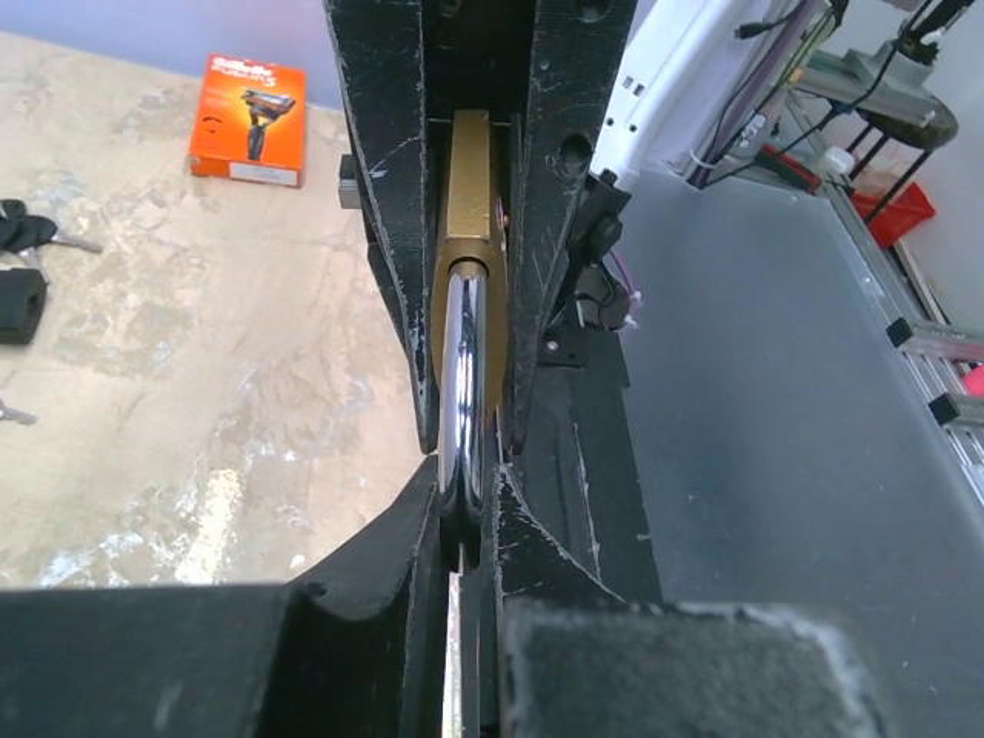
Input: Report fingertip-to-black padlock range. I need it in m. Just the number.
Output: 0.429
